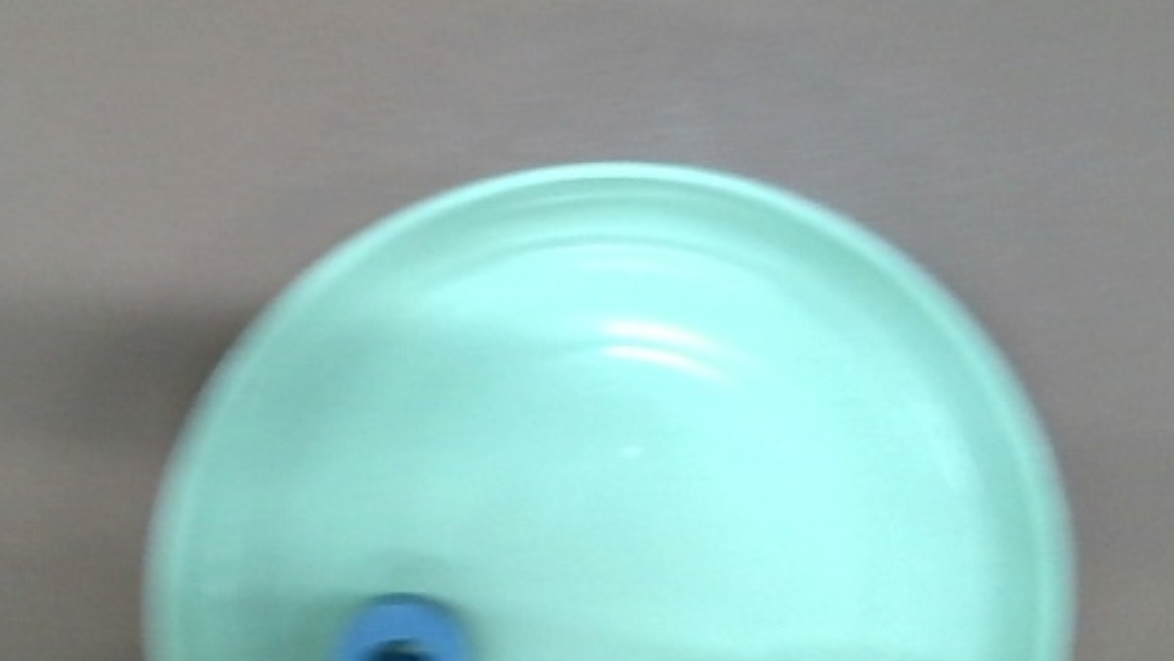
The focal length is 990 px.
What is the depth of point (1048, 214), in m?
0.229
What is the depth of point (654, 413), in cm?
22.9
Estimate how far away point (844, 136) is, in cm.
22.6
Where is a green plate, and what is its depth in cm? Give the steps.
Pixel: (649, 415)
Endpoints: (177, 457), (1067, 567)
Size in pixels = sqrt((1067 - 177)^2 + (567 - 457)^2) = 897 px
Real size: about 19.2 cm
Depth = focal length * real size / size in pixels = 990 * 19.2 / 897 = 21.2 cm
